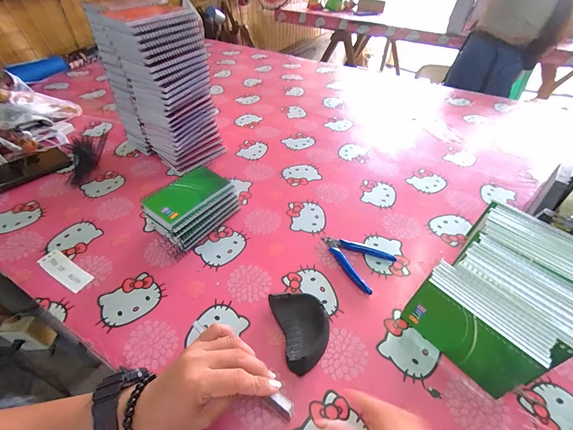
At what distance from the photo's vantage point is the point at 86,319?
39.1cm

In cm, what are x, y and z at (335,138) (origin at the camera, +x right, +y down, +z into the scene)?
(13.0, -20.5, 74.3)

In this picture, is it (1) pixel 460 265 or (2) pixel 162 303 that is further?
(2) pixel 162 303

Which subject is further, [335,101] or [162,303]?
[335,101]

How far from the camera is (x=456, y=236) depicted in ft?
1.65

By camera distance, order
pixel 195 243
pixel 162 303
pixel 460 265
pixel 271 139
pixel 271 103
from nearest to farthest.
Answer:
pixel 460 265, pixel 162 303, pixel 195 243, pixel 271 139, pixel 271 103

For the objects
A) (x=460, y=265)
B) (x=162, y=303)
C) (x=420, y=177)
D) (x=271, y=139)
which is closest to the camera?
(x=460, y=265)

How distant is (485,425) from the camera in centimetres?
30.9

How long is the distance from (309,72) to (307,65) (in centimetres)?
7.2

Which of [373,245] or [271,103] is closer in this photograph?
[373,245]

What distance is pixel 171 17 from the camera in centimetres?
46.8

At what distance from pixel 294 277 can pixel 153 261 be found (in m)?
0.23

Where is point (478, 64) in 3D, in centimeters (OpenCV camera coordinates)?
(95.9, -75.3, 138.6)

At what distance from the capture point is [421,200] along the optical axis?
0.57 m

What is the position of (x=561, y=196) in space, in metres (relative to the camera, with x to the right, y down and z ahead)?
(0.453, -0.030, 0.457)

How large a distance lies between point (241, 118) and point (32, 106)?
1.721ft

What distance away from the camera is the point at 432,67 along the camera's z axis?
2.24 metres

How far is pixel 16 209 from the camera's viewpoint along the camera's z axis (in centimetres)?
52.5

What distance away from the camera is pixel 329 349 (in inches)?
14.29

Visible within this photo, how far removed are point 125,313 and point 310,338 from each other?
263 mm

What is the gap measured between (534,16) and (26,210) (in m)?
1.99

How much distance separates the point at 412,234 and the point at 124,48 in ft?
1.92

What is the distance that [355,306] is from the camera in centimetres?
40.7
